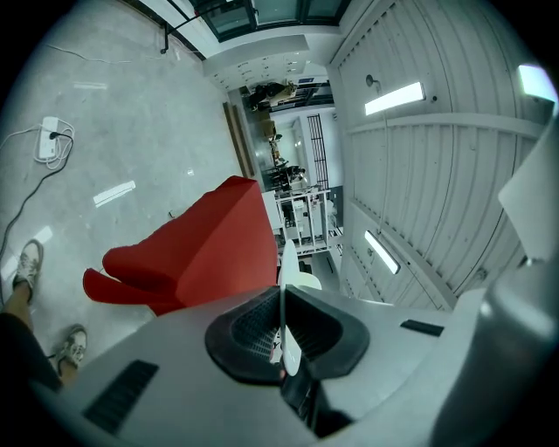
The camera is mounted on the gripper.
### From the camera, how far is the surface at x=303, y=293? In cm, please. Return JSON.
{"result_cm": 8.6}

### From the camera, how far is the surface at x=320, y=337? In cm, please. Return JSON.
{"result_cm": 6.6}

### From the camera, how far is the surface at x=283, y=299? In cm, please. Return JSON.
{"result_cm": 9.7}

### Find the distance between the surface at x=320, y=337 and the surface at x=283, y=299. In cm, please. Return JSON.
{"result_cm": 4.0}

